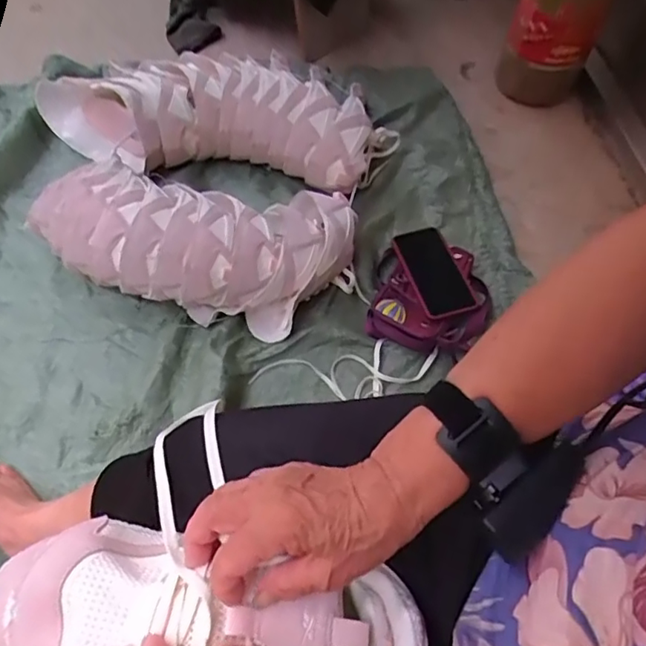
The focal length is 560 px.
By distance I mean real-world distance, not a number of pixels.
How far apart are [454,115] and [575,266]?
849mm

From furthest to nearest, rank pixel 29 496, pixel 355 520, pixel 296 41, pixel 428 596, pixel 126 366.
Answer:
pixel 296 41
pixel 126 366
pixel 29 496
pixel 428 596
pixel 355 520

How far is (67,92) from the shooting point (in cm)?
89.2

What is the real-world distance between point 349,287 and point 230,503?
55.7 centimetres

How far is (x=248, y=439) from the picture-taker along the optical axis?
1.368 ft

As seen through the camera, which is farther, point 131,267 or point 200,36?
point 200,36

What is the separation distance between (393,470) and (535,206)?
2.796 feet

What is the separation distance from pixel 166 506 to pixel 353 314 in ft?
1.722

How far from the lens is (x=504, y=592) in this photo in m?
0.324

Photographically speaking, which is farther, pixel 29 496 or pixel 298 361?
pixel 298 361

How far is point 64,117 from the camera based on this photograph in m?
0.926

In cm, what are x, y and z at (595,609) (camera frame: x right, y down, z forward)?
(12.9, 13.6, 26.4)

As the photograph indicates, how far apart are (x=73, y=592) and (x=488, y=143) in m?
1.050

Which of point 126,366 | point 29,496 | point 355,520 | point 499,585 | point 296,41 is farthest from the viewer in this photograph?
point 296,41

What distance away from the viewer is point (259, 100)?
2.947ft

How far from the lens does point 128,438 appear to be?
28.71 inches

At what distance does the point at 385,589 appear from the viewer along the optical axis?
0.351m

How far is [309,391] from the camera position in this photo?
2.684 feet

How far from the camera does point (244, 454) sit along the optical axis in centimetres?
40.3

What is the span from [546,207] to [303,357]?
55.4 centimetres

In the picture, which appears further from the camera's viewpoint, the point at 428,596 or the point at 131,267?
the point at 131,267

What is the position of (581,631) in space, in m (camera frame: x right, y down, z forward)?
(0.121, 0.144, 0.261)

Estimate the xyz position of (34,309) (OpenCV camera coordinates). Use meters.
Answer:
(-0.432, -0.021, 0.836)
